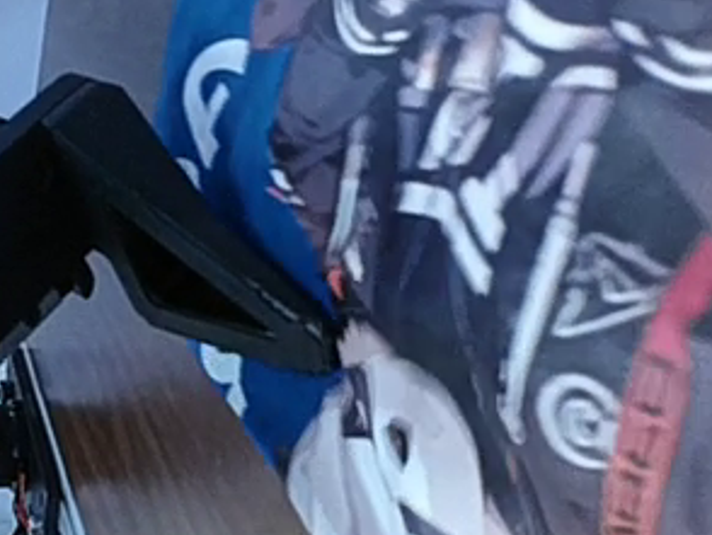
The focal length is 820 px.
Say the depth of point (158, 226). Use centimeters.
16.0 centimeters.

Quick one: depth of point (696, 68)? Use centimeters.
About 7.8 centimeters.

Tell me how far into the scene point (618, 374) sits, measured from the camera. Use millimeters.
Roughly 85 millimeters from the viewpoint.

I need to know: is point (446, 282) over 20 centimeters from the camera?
No.

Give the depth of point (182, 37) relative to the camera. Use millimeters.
202 millimeters from the camera.

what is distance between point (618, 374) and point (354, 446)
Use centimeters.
6.1 centimeters

